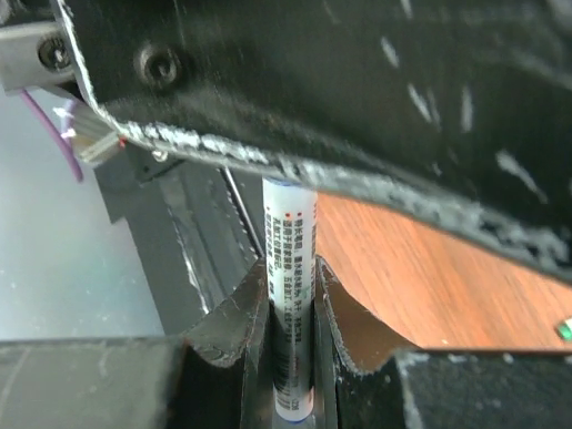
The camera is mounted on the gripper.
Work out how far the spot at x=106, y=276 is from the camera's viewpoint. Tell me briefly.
Depth: 0.432 metres.
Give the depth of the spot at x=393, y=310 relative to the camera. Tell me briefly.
Around 0.331 metres.
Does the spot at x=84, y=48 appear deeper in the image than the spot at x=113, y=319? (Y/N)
N
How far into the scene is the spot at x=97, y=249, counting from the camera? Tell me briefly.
The camera is 0.441 metres from the spot at x=97, y=249.
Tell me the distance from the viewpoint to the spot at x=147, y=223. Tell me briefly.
Approximately 0.421 metres.
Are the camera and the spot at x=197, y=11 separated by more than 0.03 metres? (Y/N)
Y
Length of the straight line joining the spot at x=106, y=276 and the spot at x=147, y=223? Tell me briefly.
About 0.069 metres apart.
